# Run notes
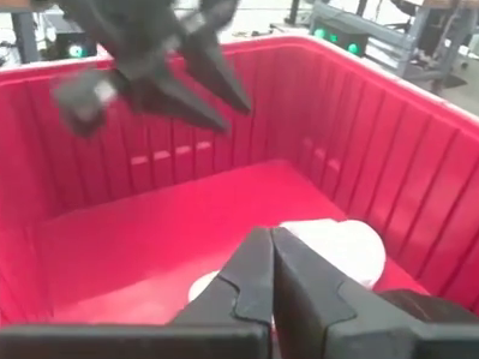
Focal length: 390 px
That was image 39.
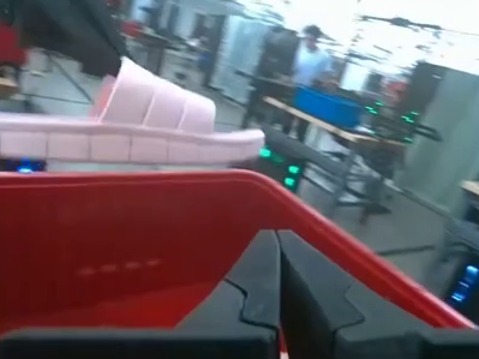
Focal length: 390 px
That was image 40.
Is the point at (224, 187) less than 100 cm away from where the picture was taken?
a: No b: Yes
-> b
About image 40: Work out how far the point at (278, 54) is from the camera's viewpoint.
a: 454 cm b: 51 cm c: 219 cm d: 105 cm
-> a
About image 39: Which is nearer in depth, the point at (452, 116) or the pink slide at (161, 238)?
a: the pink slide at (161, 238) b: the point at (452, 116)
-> b
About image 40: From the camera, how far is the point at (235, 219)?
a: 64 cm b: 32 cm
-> a
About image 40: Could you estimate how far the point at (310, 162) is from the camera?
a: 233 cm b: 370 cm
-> b
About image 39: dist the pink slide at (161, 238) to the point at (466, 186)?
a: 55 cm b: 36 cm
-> b
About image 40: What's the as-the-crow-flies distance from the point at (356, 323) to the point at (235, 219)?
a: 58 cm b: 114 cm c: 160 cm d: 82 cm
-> a
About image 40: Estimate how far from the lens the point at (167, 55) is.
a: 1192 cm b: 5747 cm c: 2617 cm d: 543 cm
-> d
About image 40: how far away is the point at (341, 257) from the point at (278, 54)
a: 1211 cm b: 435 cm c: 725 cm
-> b
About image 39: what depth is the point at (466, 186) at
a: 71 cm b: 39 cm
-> b
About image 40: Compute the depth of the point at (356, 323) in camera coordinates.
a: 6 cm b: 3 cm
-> a
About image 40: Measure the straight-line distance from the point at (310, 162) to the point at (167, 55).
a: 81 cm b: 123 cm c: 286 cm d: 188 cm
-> c
